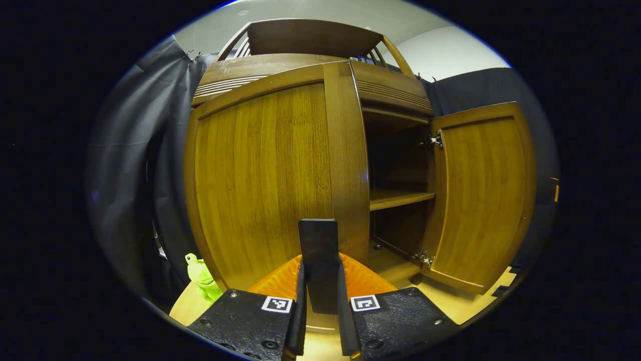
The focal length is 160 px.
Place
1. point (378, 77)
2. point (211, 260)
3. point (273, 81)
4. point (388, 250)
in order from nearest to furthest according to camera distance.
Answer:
point (273, 81) → point (211, 260) → point (378, 77) → point (388, 250)

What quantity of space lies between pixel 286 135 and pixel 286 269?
0.455 feet

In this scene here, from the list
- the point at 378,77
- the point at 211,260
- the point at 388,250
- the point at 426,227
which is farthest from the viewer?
the point at 388,250

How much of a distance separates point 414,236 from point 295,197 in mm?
464

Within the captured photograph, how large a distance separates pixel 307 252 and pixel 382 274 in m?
0.451

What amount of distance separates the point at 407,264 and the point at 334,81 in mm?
588

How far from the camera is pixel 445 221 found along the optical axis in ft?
0.980

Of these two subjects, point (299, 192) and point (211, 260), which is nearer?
point (299, 192)

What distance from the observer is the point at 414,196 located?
1.101 ft

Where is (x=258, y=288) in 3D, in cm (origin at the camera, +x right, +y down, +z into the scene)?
(-3.8, 7.3, 7.3)

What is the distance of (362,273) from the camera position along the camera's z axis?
0.092 meters

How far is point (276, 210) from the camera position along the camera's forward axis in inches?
6.13

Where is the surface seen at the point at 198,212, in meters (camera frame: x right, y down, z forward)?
(-0.188, 0.052, 0.192)

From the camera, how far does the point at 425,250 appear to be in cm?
36.2

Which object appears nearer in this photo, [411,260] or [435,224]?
[435,224]

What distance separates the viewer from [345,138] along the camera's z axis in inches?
5.76

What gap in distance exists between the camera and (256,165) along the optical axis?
158 millimetres

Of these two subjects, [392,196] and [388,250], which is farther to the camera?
[388,250]

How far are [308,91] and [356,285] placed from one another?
0.666 ft

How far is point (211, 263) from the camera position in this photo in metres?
0.198

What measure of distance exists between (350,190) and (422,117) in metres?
0.355

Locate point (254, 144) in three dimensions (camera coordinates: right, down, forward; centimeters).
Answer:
(-7.1, -4.7, 15.9)

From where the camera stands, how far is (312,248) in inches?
4.14
